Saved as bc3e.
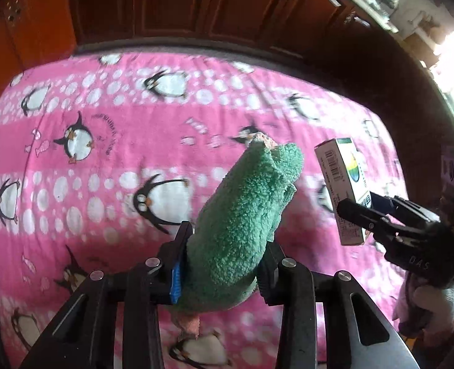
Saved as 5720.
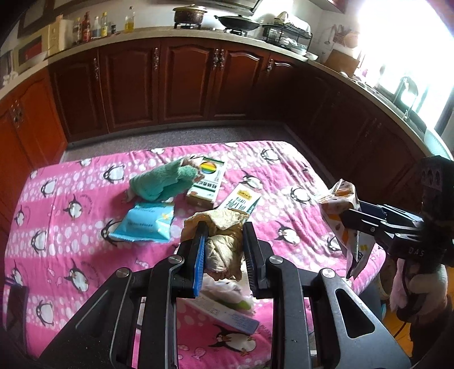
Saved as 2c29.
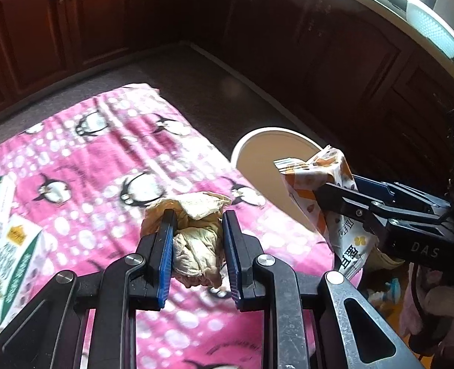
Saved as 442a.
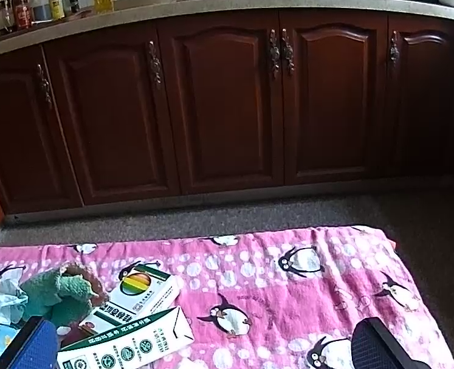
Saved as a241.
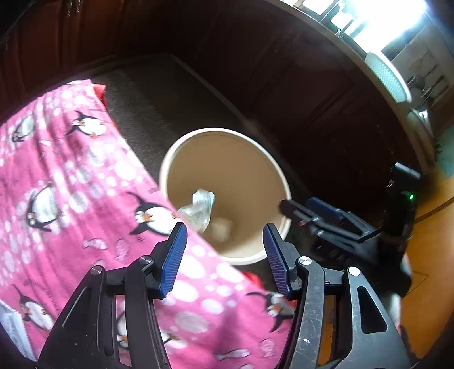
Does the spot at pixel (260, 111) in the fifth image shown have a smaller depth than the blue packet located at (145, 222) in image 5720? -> no
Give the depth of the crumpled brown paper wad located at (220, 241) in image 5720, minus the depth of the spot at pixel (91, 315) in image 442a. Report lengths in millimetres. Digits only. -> -236
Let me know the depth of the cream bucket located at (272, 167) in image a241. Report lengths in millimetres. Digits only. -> 395
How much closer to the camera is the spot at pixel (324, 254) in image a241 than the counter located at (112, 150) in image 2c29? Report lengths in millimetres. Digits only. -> 148
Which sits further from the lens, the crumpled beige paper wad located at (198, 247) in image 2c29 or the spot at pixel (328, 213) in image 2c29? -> spot at pixel (328, 213) in image 2c29
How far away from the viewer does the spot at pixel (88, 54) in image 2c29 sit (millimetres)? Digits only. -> 931
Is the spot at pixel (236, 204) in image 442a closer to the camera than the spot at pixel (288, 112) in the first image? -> no
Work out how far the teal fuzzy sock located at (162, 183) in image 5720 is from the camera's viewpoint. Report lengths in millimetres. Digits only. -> 272
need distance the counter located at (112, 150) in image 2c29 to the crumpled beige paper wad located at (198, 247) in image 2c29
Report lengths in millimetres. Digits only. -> 231
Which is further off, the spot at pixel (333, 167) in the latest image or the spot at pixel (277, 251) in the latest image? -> spot at pixel (333, 167) in the latest image
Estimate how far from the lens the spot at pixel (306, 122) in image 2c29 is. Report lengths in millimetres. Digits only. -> 1147
